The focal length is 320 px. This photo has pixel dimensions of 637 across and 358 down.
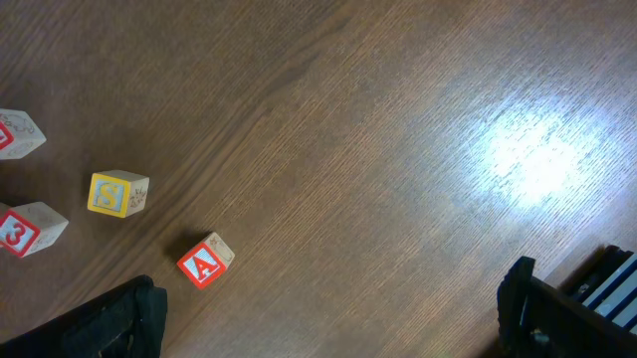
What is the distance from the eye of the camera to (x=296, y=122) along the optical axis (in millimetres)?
280

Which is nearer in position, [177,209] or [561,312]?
[561,312]

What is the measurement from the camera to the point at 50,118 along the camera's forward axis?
0.275 meters

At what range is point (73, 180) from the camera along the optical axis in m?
0.282

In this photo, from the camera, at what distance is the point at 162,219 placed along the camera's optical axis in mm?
287

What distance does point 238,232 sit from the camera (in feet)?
0.954

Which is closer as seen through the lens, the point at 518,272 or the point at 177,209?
the point at 518,272

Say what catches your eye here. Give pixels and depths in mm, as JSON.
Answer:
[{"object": "yellow cube", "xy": [118, 193], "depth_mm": 252}]

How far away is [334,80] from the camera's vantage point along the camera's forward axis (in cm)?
27.7

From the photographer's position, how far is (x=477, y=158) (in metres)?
0.288

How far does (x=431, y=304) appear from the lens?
30.5cm

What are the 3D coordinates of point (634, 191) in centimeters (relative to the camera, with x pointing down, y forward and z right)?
(1.2, 29.6, 29.5)

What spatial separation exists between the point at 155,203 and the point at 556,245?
37.1 centimetres

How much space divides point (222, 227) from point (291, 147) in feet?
0.310

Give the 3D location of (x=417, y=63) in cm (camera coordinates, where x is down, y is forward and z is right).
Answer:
(-9.9, 27.7, 8.8)

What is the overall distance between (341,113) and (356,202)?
0.079 m

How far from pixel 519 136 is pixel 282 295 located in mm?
259

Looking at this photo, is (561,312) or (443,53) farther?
(443,53)
